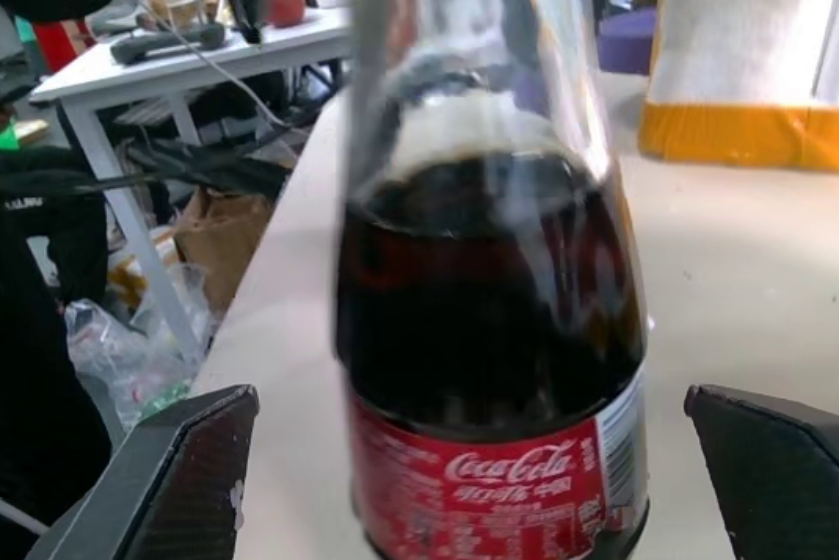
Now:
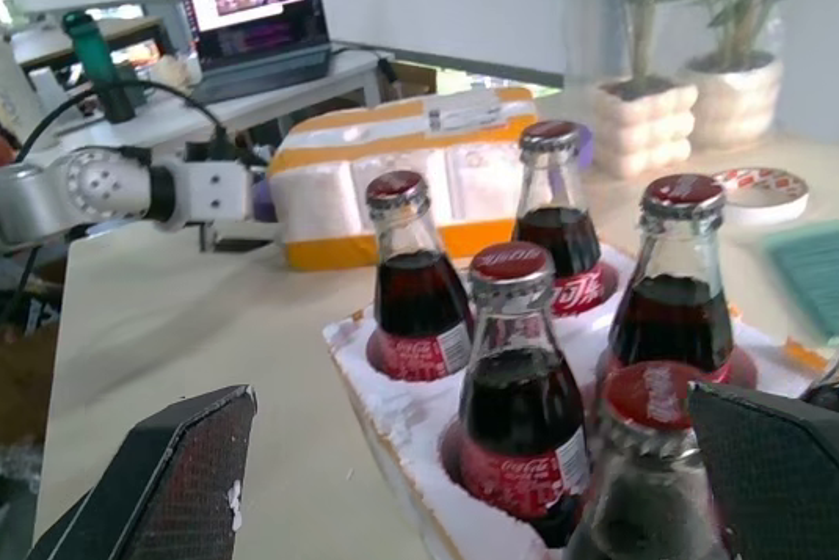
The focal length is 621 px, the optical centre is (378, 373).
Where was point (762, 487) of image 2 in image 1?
on the gripper
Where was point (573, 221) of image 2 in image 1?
out of view
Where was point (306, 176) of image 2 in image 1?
out of view
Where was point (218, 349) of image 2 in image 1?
hidden
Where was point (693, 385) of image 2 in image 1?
on the gripper
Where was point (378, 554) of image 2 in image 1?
out of view
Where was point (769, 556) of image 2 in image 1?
on the gripper
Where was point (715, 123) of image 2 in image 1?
out of view
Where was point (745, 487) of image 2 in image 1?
on the gripper
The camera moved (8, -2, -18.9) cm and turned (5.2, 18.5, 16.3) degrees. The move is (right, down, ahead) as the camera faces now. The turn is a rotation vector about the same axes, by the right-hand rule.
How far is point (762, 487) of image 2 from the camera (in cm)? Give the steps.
Same point in image 1: it moves with the camera, so can't triangulate
Depth ≈ 8.2 cm
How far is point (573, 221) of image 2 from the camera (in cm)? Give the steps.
Same point in image 1: out of view, so can't triangulate
Depth ≈ 31.7 cm
